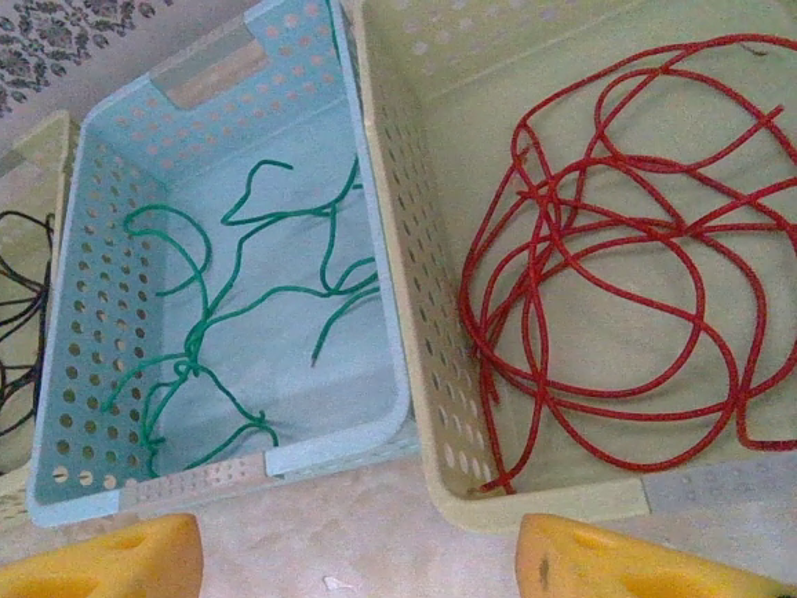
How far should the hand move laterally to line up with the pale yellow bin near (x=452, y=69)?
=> For the pale yellow bin near (x=452, y=69): 6.2cm to the right.
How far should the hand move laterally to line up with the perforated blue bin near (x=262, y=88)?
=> For the perforated blue bin near (x=262, y=88): 6.5cm to the left.
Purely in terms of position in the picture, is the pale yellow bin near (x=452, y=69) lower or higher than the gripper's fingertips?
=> The pale yellow bin near (x=452, y=69) is higher in the picture.
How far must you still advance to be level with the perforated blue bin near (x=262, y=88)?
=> Roughly 35.2cm ahead of the tips.
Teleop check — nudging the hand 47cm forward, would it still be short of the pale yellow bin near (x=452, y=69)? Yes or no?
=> no
